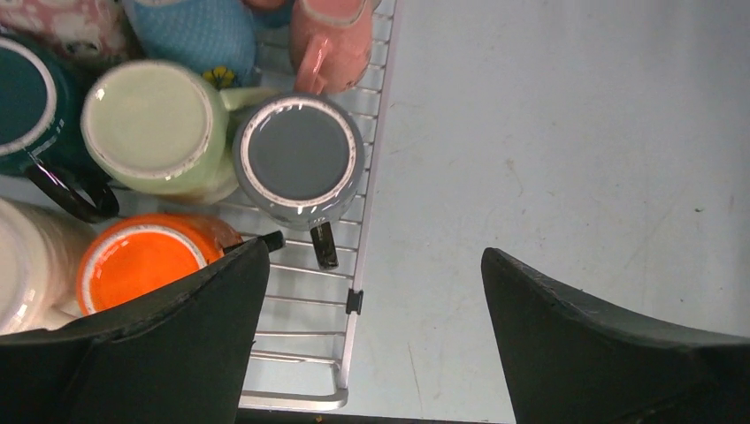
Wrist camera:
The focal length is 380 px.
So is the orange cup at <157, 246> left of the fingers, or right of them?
Left
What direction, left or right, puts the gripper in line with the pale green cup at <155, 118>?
Left
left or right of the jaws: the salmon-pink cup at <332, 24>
Left
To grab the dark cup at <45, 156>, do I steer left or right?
Left
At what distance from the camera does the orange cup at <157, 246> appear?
~0.224 meters
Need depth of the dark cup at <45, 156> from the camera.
~0.223 meters
